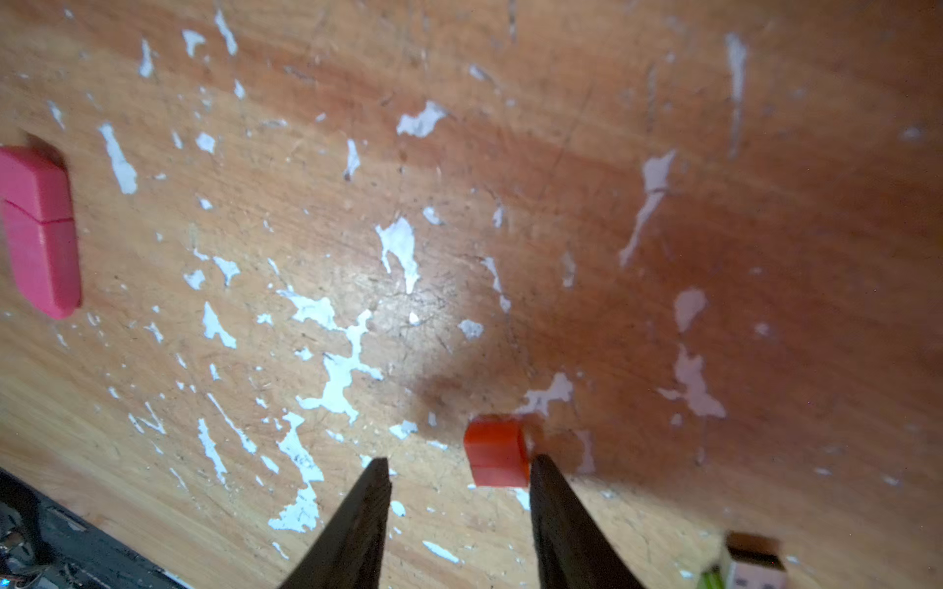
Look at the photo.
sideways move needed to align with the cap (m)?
I'd say 0.010 metres to the right.

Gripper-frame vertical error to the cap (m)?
It's 0.006 metres up.

